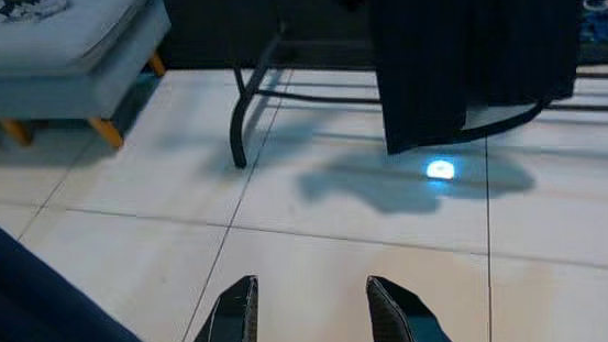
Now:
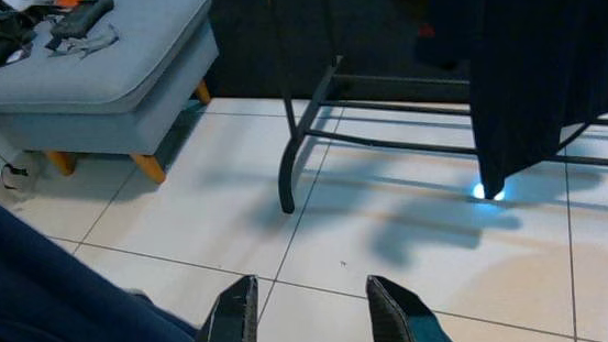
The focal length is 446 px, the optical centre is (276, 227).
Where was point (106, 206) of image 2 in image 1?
[65, 173]
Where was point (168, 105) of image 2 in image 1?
[123, 70]
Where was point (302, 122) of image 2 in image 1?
[251, 83]
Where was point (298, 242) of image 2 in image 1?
[250, 193]
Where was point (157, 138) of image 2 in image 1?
[113, 101]
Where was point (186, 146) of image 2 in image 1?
[142, 115]
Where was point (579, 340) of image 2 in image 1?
[491, 256]
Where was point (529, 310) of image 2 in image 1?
[451, 236]
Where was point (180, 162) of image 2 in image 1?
[138, 129]
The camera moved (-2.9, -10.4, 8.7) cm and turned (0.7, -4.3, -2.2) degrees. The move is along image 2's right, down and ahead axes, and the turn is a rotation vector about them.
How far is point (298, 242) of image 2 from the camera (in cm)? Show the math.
Same point in image 1: (250, 193)
Lens distortion: small
Without the rotation = (250, 193) rotated by (-0.7, 4.3, 2.2) degrees = (285, 198)
Shift in y = 198 − 242 = -44 px
Pixels from centre = 198 − 227 = -29 px
Depth = (focal length × move down − pixels from centre × move ahead) / shift = (446 × (-10.4) − (-29) × 8.7) / (-44) = (-4638.4 − (-252.3)) / (-44) = -4386.1 / (-44) = 99.7 cm
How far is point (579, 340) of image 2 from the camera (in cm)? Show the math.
Same point in image 1: (491, 256)
Lens distortion: small
Without the rotation = (491, 256) rotated by (-0.7, 4.3, 2.2) degrees = (533, 272)
Shift in y = 272 − 340 = -68 px
Pixels from centre = 272 − 227 = 45 px
Depth = (focal length × move down − pixels from centre × move ahead) / shift = (446 × (-10.4) − 45 × 8.7) / (-68) = (-4638.4 − 391.5) / (-68) = -5029.9 / (-68) = 74.0 cm
